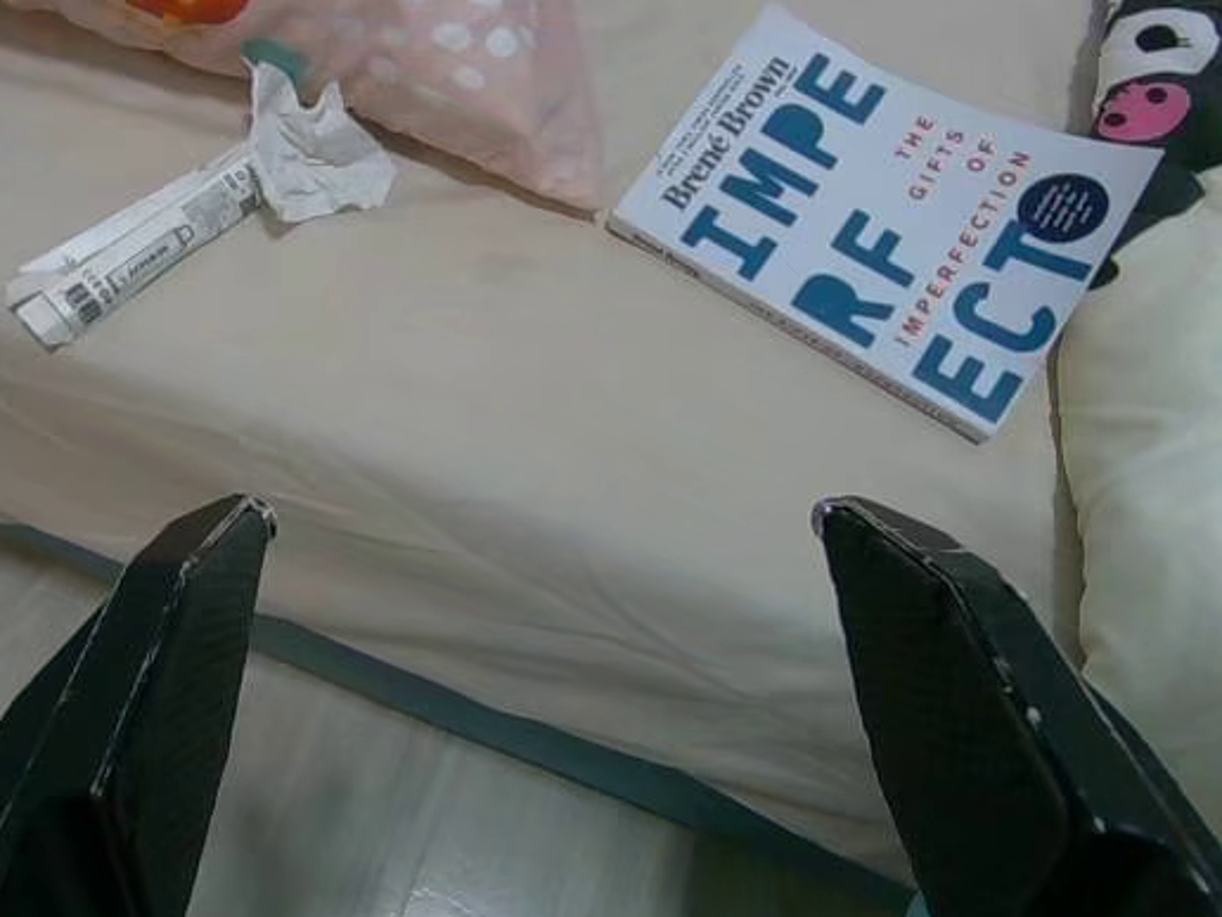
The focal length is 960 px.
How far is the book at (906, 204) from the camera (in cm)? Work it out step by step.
Physical size ≈ 20.1 cm
Edge pixels: (707, 89), (1076, 302)
Apparent size = √((1076 − 707)² + (302 − 89)²) = 426 px
Distance = focal length × physical size ÷ apparent size = 960 × 20.1 ÷ 426 = 45.3 cm
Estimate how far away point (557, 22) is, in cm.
53.3
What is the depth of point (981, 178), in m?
0.465
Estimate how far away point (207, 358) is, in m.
0.424
